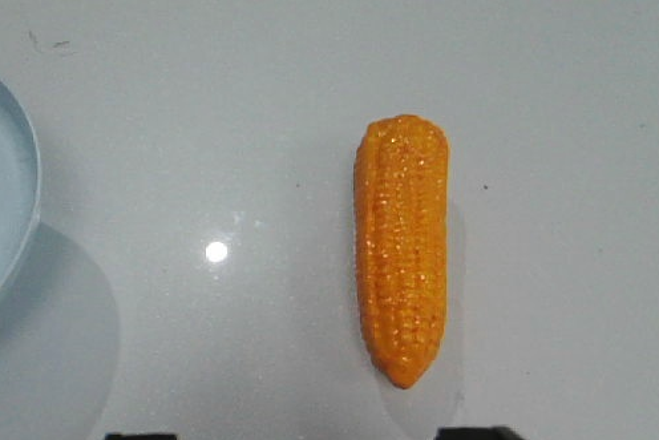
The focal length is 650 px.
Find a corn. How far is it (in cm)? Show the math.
Pixel: (404, 245)
Opposite edges: (355, 251), (447, 252)
Apparent size = √((447 - 355)² + (252 - 251)²) = 92 px
True size ≈ 4.1 cm
Distance from the camera = focal length × true size / apparent size = 650 × 4.1 / 92 = 29.0 cm
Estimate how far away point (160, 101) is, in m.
0.388
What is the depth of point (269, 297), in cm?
32.5
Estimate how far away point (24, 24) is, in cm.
42.6
